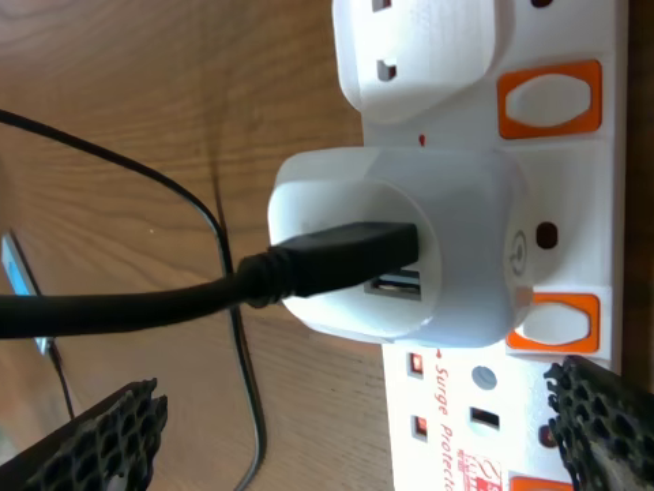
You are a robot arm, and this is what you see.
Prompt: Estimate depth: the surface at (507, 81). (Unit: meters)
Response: about 0.10 m

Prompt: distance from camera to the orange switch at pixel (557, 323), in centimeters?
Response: about 11 cm

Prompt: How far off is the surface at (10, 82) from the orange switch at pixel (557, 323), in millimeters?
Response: about 518 mm

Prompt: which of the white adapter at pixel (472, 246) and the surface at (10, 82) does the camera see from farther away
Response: the surface at (10, 82)

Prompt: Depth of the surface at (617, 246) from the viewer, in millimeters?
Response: about 106 mm

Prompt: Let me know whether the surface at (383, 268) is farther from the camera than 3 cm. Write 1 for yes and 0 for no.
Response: 1

